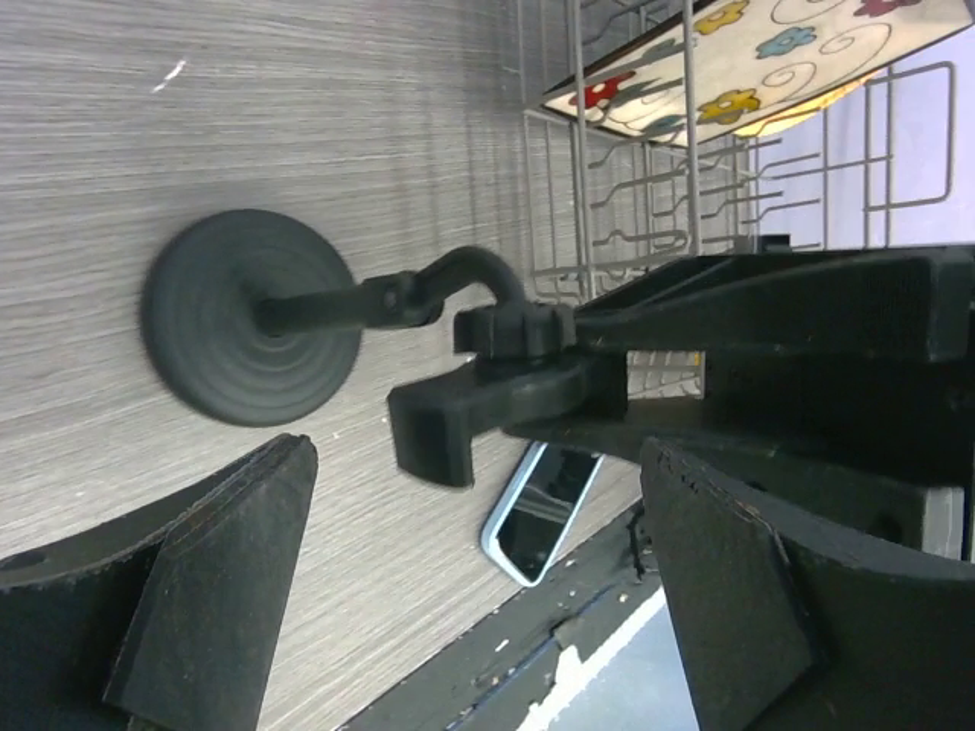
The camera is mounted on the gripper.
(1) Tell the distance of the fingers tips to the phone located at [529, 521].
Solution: About 32.7cm.
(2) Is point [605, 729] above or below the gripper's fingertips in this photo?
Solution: Below.
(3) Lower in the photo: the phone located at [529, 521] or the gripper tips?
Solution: The phone located at [529, 521].
